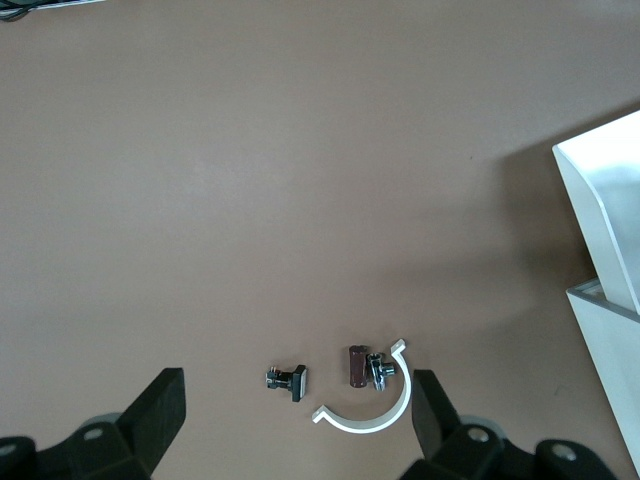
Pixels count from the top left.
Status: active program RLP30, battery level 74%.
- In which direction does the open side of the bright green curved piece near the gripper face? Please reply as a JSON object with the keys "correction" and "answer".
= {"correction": "The curved piece is white, not bright green.", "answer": "Its open side faces the upper left."}
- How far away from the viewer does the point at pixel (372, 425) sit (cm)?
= 64.3
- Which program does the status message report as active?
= The active program is RLP30.
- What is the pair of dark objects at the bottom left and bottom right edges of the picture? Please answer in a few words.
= Black gripper fingers
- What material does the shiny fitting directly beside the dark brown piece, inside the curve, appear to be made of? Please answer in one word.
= Metal
